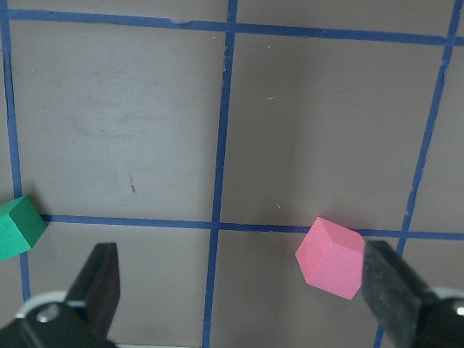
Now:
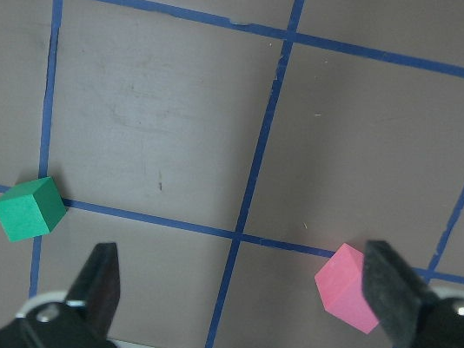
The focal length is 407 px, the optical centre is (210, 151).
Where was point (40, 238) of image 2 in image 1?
[26, 255]
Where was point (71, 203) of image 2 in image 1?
[50, 218]
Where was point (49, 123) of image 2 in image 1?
[16, 144]
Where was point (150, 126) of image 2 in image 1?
[113, 132]
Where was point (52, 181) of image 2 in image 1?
[28, 200]
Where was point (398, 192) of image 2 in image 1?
[360, 160]
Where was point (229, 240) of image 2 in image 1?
[208, 231]
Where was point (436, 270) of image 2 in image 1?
[410, 230]
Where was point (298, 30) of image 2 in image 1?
[238, 21]
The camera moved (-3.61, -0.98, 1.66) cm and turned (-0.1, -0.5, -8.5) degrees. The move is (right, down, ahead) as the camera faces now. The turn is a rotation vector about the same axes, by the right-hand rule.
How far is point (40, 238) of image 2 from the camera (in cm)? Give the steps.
Match in image 1: (26, 255)
Lens distortion: small
Without the rotation = (26, 255) rotated by (0.1, 0.5, 8.5) degrees = (17, 226)
Disparity in x = 17 - 40 = -23 px
Pixels from centre = 17 - 210 = -193 px
Depth = (focal length · move right - pixels from centre · move ahead) / disparity = (407 · (-3.61) - (-193) · 1.66) / (-23) = (-1469.27 - (-320.38)) / (-23) = -1148.89 / (-23) = 50.0 cm
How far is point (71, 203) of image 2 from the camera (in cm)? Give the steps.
Match in image 1: (50, 218)
Lens distortion: small
Without the rotation = (50, 218) rotated by (0.1, 0.5, 8.5) degrees = (46, 193)
Disparity in x = 46 - 71 = -25 px
Pixels from centre = 46 - 210 = -164 px
Depth = (focal length · move right - pixels from centre · move ahead) / disparity = (407 · (-3.61) - (-164) · 1.66) / (-25) = (-1469.27 - (-272.24)) / (-25) = -1197.03 / (-25) = 47.9 cm
